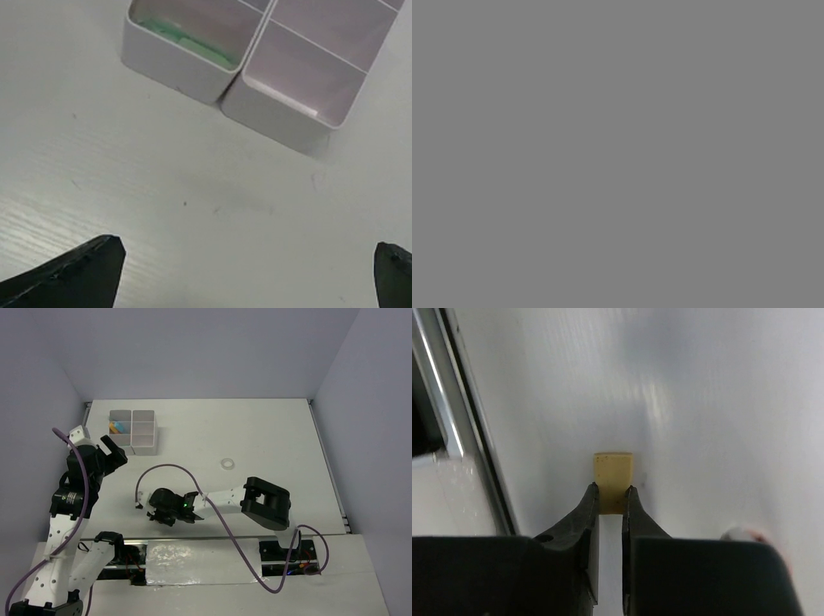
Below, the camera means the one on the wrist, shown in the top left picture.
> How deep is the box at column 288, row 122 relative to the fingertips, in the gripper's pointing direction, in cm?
22.1
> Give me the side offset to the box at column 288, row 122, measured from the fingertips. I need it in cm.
right 2.5
